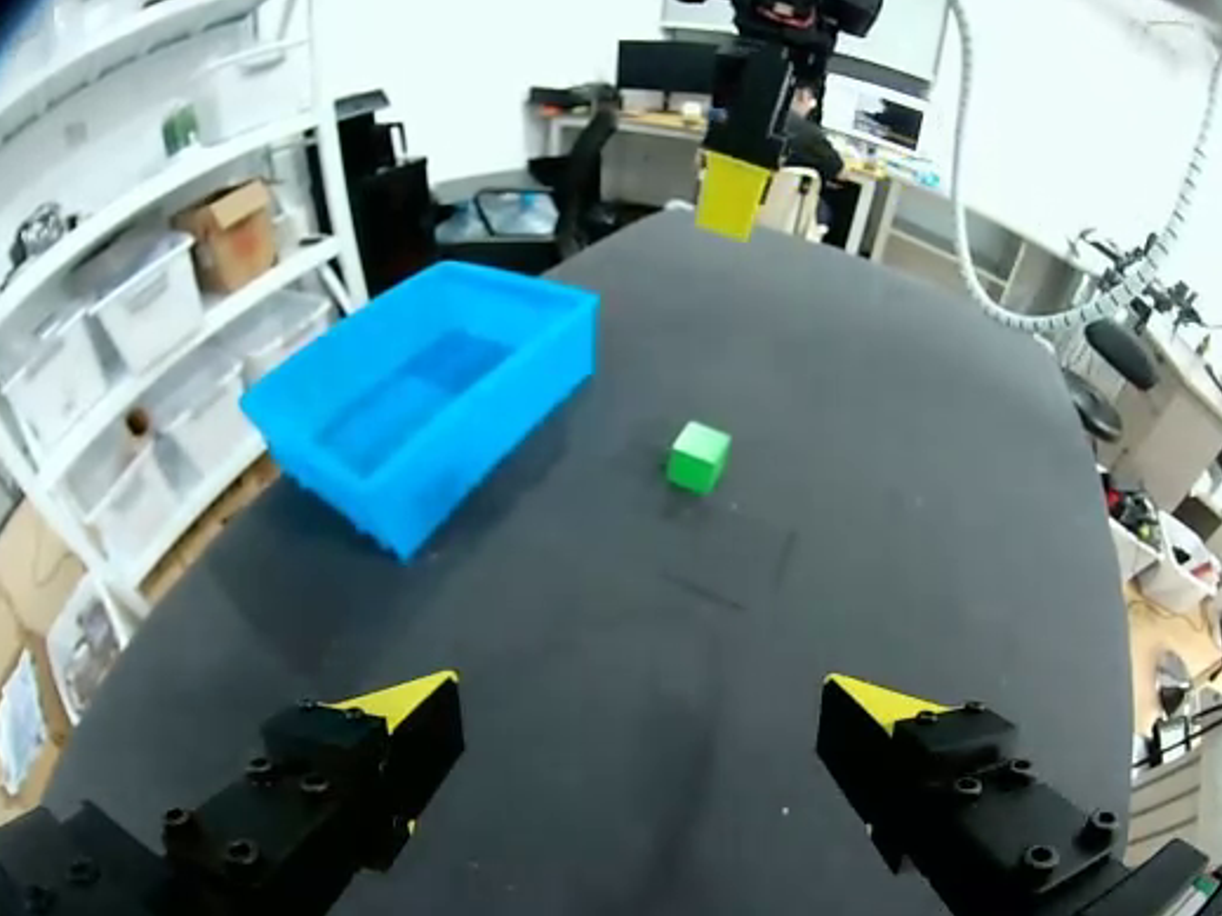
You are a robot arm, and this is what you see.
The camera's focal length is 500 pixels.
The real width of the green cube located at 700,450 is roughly 3.5 centimeters.
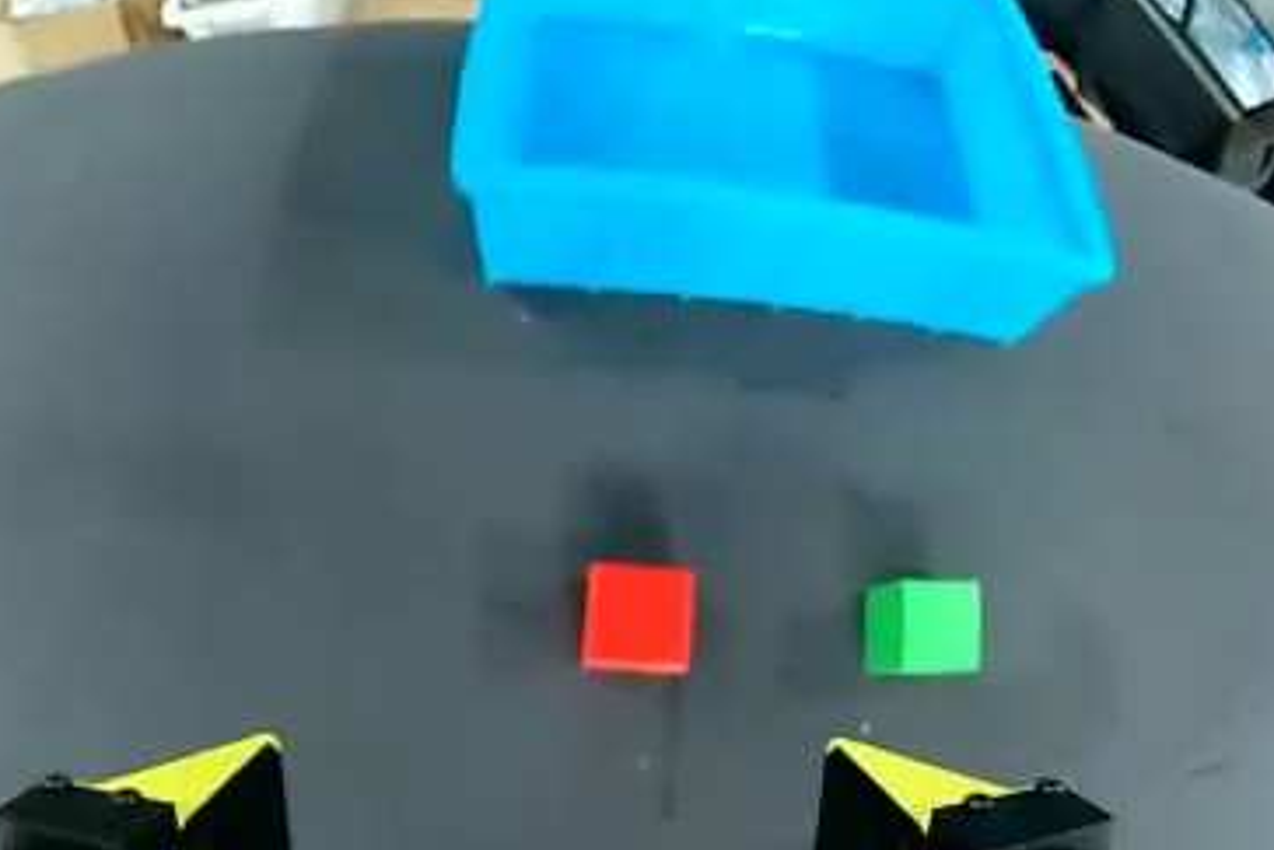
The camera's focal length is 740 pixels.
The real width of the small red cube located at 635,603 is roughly 3.1 centimeters.
